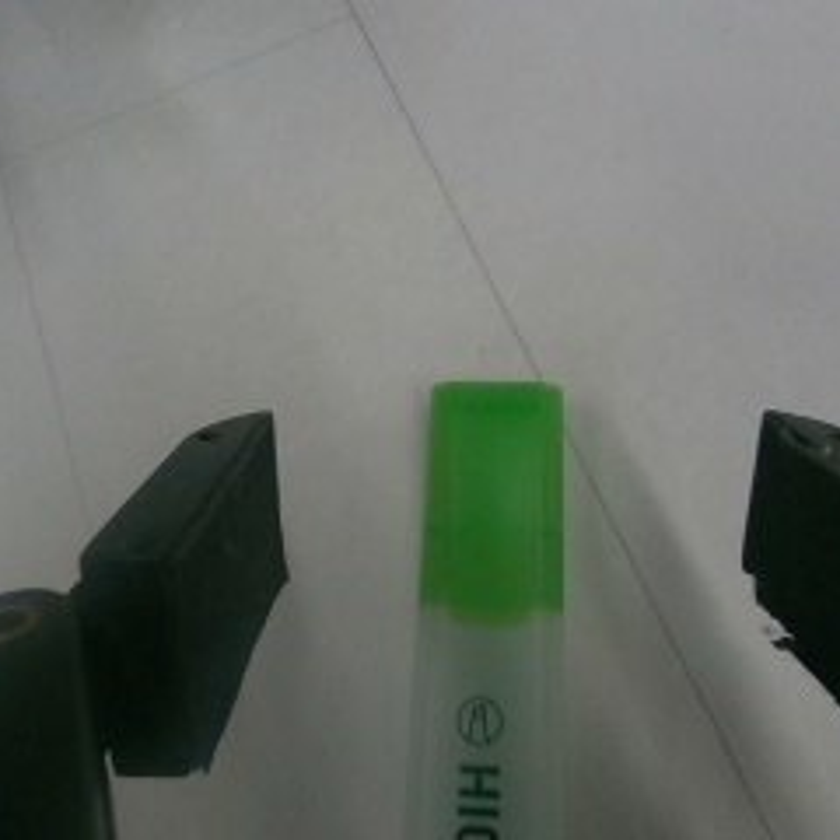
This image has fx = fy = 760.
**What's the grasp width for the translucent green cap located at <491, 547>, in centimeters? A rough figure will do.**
2 cm

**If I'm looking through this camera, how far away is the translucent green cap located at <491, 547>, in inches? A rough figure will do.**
5 in

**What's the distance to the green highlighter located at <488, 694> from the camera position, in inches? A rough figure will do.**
5 in

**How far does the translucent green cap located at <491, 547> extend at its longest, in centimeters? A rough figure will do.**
4 cm

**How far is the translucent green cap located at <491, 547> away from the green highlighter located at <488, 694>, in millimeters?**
23 mm

